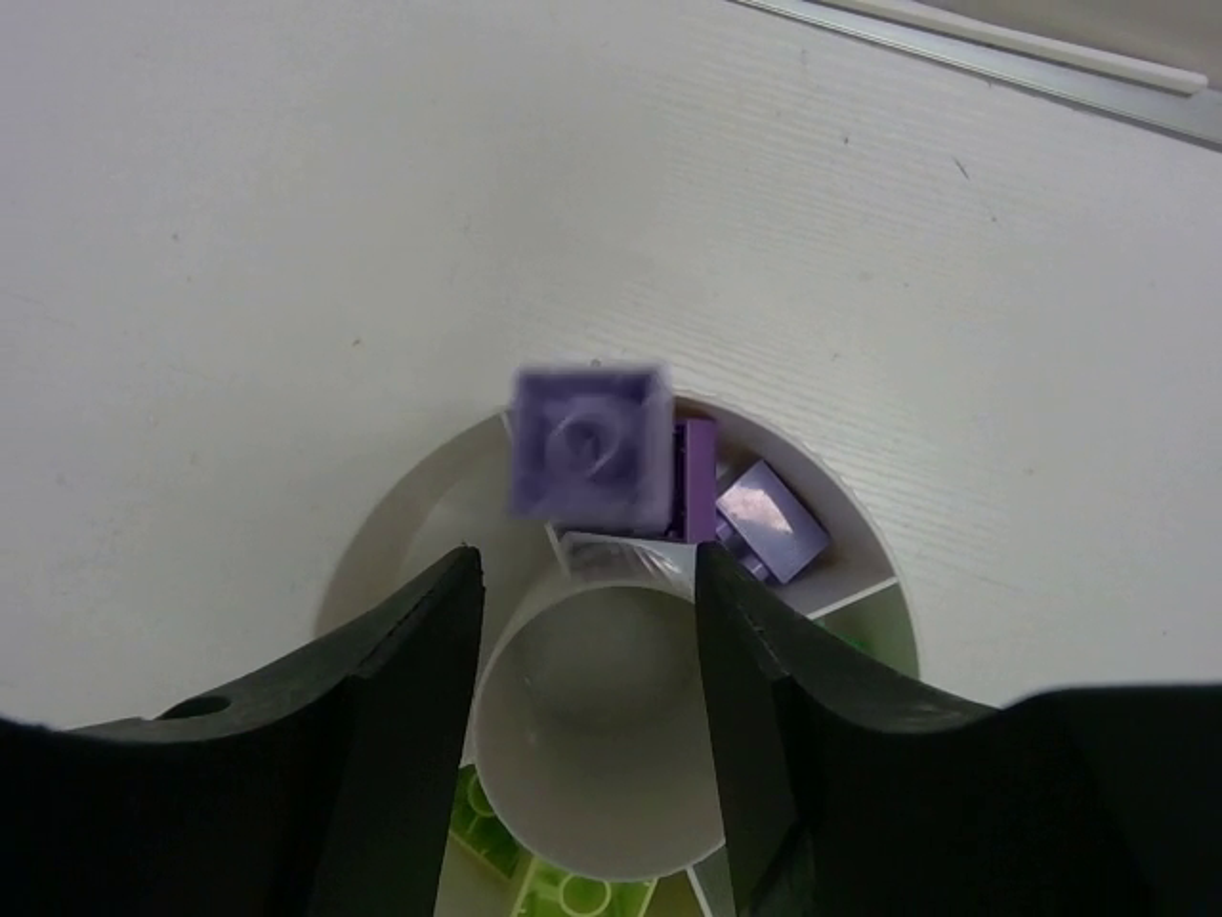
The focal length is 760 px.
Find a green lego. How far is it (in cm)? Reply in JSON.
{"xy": [545, 889], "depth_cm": 18.6}
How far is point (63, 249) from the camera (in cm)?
26.8
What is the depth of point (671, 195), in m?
0.277
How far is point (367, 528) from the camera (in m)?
0.179
